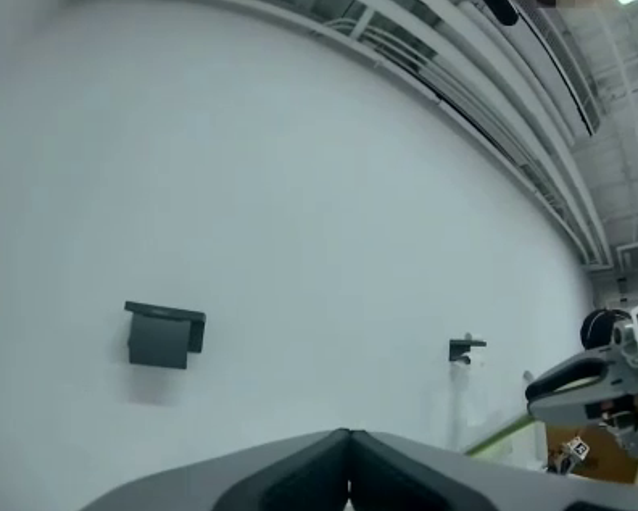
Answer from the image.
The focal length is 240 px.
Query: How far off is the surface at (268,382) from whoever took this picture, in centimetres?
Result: Estimated at 59.7 centimetres.
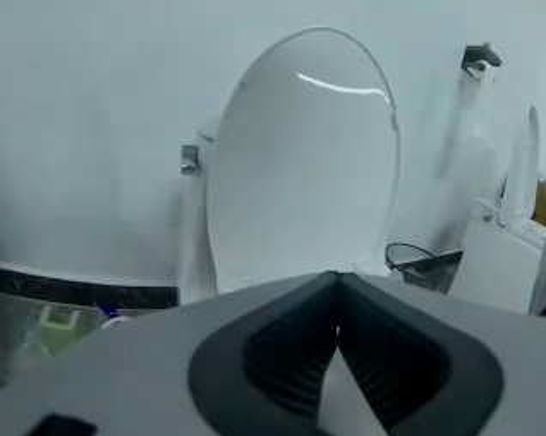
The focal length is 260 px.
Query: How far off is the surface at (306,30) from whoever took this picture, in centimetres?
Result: Estimated at 32.8 centimetres.
